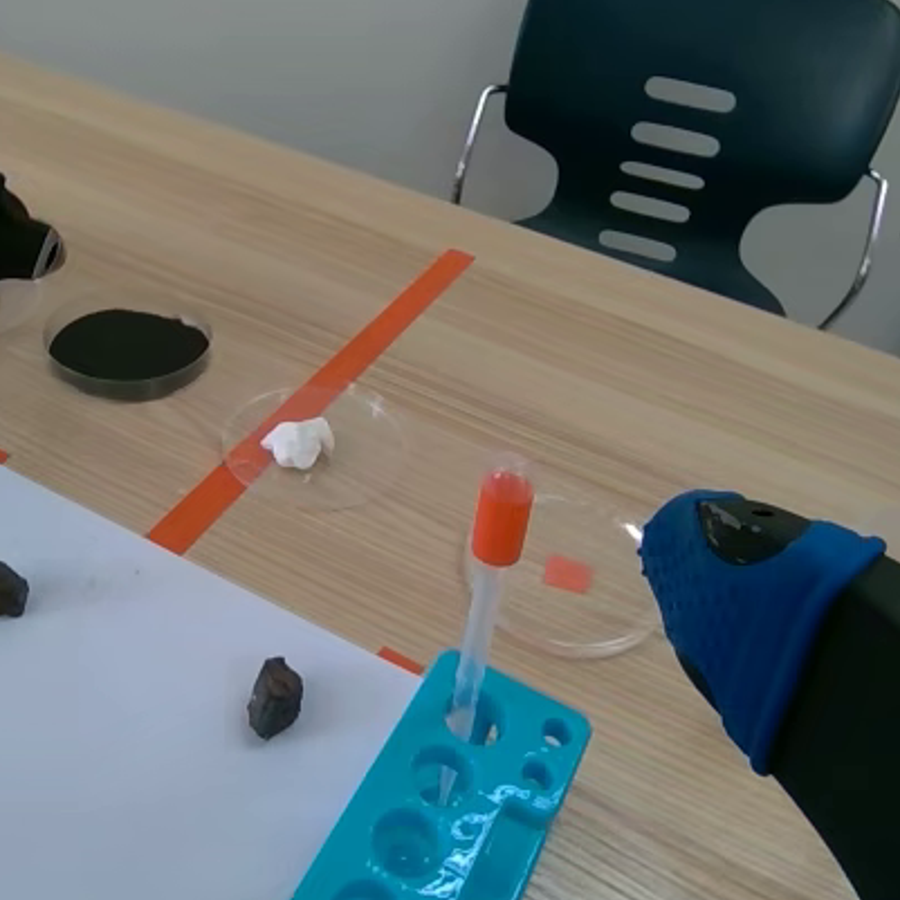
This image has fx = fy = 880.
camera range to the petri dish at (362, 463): 434 mm.
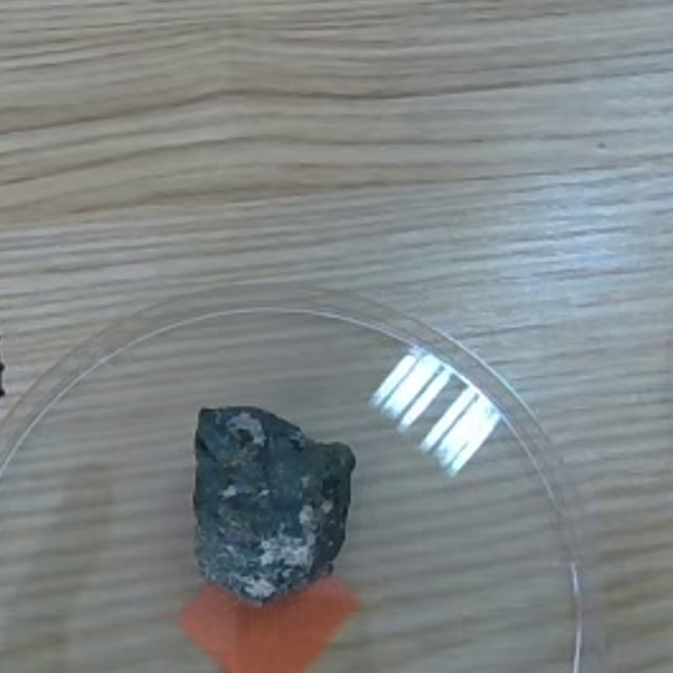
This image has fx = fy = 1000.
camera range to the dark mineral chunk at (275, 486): 142 mm.
